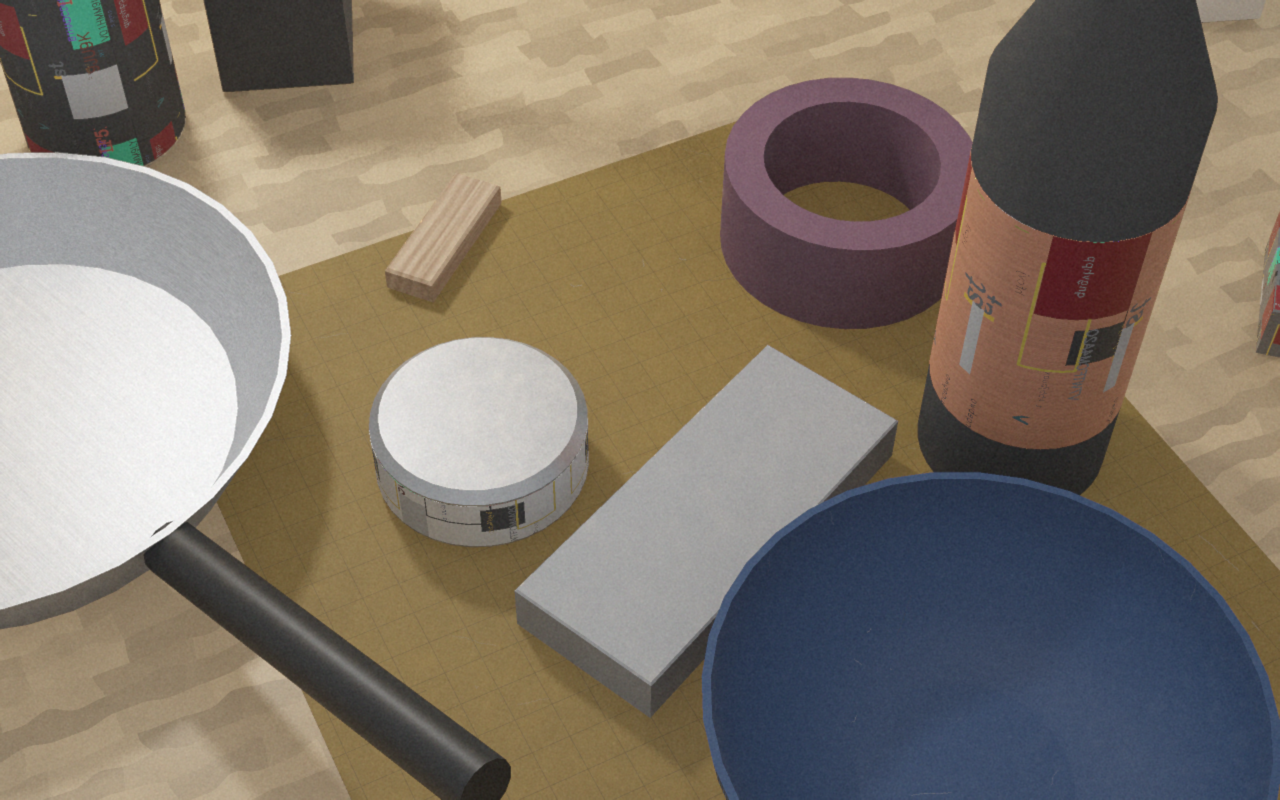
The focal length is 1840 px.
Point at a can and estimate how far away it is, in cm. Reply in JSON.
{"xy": [480, 441], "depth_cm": 70.4}
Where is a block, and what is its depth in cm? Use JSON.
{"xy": [443, 237], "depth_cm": 80.6}
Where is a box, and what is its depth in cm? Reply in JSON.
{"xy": [698, 525], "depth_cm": 69.3}
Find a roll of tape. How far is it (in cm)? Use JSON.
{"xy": [849, 149], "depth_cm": 83.5}
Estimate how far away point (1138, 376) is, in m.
0.776
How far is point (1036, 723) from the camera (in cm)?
66.2
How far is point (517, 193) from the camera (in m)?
0.845
